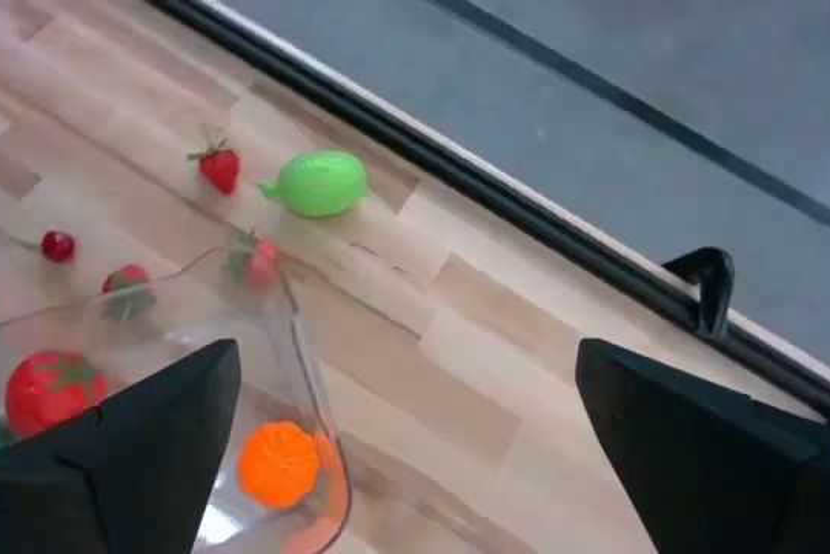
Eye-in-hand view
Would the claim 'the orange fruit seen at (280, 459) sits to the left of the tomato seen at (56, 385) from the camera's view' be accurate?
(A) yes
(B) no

(B)

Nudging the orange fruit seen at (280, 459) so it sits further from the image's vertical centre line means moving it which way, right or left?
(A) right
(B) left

(B)

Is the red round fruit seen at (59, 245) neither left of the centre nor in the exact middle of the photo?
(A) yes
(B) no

(B)

